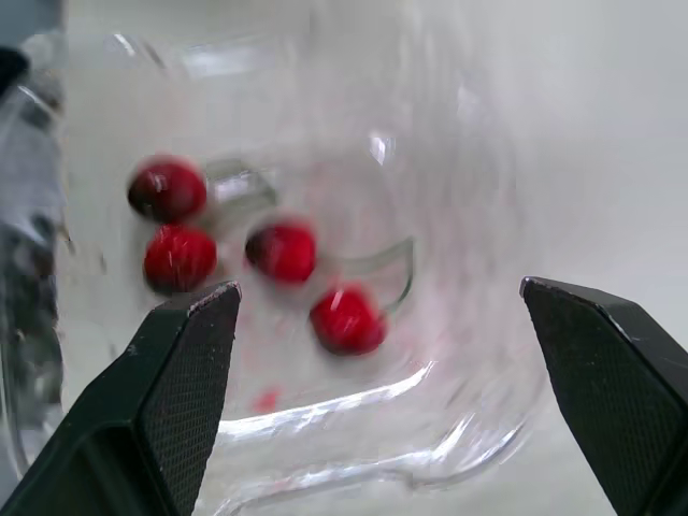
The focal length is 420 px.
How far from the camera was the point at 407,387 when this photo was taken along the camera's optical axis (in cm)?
18.9

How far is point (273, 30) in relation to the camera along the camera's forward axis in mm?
221

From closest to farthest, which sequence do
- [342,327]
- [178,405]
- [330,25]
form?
1. [178,405]
2. [342,327]
3. [330,25]

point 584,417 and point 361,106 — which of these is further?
point 361,106

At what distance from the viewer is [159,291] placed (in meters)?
0.18

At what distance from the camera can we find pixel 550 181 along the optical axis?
21.1 cm

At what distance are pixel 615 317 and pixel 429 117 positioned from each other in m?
0.16

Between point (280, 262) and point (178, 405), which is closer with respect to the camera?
point (178, 405)

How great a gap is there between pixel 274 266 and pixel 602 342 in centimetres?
13.1

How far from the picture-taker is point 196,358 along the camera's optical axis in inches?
2.86

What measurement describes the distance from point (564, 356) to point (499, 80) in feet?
0.60

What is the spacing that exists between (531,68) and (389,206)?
112 mm

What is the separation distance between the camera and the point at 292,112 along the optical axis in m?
0.21

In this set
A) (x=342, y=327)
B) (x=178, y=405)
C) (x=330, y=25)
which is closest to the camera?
(x=178, y=405)

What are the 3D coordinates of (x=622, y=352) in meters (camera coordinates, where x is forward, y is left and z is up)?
(0.066, -0.045, -0.015)

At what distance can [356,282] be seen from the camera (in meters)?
0.20

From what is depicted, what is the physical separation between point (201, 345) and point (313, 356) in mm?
120

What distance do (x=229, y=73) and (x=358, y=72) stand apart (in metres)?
0.07

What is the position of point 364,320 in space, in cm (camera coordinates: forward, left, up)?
(17.8, -0.9, -2.7)

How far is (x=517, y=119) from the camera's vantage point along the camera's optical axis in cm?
21.7

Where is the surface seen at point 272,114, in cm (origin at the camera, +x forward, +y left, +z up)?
(21.2, 3.6, 7.3)

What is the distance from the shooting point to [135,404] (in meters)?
0.06

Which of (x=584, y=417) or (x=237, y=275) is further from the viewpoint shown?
(x=237, y=275)
